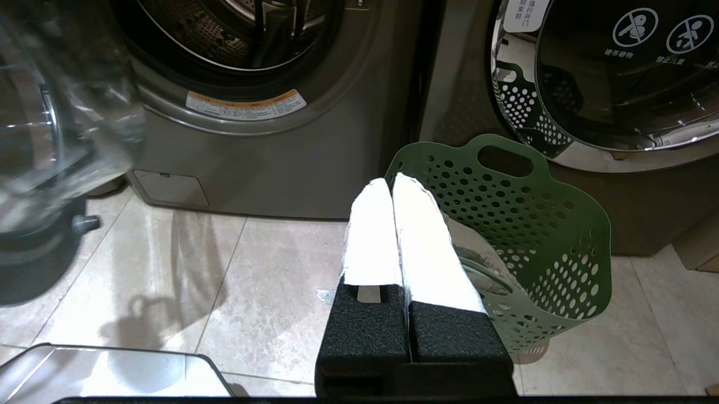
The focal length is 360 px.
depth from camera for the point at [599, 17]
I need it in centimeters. The point at [599, 17] sits about 52 cm away.
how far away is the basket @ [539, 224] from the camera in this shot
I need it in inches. About 30 in.
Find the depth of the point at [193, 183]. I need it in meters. Around 0.89 m.
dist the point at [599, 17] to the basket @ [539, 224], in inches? I get 15 in.
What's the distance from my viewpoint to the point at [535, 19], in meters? Depth: 0.52 m.
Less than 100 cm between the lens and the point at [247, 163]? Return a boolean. True
